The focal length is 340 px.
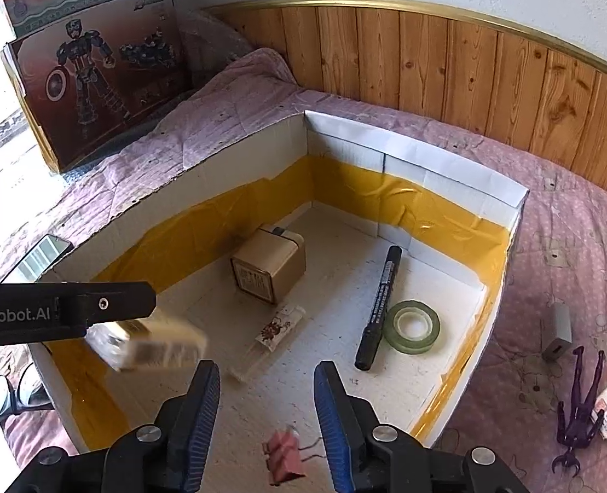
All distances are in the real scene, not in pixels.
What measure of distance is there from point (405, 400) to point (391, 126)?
0.48m

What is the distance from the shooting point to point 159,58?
701mm

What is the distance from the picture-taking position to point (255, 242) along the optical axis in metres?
0.29

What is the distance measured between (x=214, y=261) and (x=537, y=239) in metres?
0.38

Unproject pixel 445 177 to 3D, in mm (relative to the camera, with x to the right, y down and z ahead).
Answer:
(118, -59, 259)

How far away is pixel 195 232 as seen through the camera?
0.27 meters

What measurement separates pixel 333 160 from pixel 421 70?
384 mm

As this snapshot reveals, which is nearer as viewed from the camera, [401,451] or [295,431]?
[401,451]

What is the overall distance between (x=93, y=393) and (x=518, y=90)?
0.70 meters

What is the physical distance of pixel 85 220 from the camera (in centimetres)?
42.5

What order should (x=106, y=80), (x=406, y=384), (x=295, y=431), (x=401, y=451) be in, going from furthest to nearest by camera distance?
1. (x=106, y=80)
2. (x=406, y=384)
3. (x=295, y=431)
4. (x=401, y=451)

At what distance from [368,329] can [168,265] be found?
0.17 m

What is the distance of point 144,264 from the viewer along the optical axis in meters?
0.24

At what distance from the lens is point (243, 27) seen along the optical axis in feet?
2.30

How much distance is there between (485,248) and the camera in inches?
10.49

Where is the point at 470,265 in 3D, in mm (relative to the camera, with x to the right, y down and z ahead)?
(157, 14, 289)

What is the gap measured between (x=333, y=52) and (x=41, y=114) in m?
0.61

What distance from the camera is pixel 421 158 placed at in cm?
26.4

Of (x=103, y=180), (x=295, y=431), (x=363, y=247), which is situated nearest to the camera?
(x=295, y=431)

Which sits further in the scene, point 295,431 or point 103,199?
point 103,199

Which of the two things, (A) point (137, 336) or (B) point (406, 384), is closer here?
(A) point (137, 336)

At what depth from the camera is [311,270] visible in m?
0.32

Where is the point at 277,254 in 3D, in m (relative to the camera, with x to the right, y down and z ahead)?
(-0.021, 0.006, 0.279)
